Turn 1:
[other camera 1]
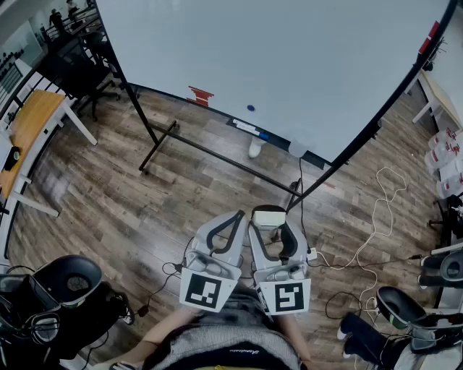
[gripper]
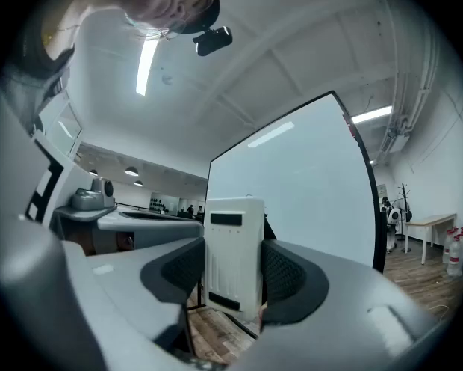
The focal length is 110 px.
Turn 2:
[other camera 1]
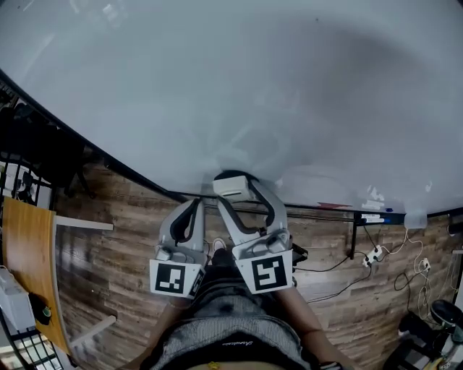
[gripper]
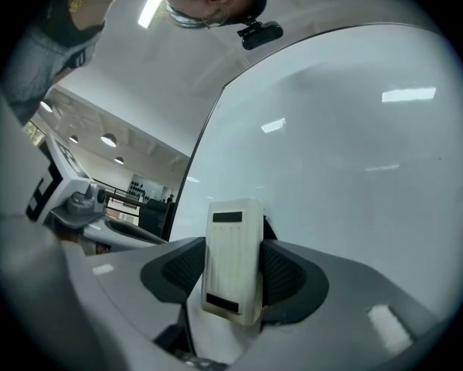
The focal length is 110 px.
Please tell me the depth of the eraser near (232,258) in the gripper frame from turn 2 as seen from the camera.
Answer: The distance between the lens and the eraser near (232,258) in the gripper frame from turn 2 is 8.3cm.
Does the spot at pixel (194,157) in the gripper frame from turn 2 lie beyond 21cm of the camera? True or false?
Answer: True
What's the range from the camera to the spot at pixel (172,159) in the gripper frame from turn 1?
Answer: The distance from the camera to the spot at pixel (172,159) in the gripper frame from turn 1 comes out to 300.2cm.
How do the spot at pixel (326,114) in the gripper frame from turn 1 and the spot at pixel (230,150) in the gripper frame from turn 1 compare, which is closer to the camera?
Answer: Comparing the spot at pixel (326,114) in the gripper frame from turn 1 and the spot at pixel (230,150) in the gripper frame from turn 1, the smaller distance from the camera belongs to the spot at pixel (326,114) in the gripper frame from turn 1.
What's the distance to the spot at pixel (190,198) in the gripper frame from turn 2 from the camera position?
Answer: The spot at pixel (190,198) in the gripper frame from turn 2 sits 31.0cm from the camera.
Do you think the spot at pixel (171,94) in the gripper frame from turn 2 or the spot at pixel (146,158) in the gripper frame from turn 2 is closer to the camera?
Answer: Checking the spot at pixel (171,94) in the gripper frame from turn 2 against the spot at pixel (146,158) in the gripper frame from turn 2, the one with less depth is the spot at pixel (171,94) in the gripper frame from turn 2.
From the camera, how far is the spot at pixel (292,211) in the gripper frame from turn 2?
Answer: Measured from the camera, the spot at pixel (292,211) in the gripper frame from turn 2 is 12.6cm away.
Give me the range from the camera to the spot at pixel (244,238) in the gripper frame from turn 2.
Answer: Looking through the camera, the spot at pixel (244,238) in the gripper frame from turn 2 is about 8.5cm away.
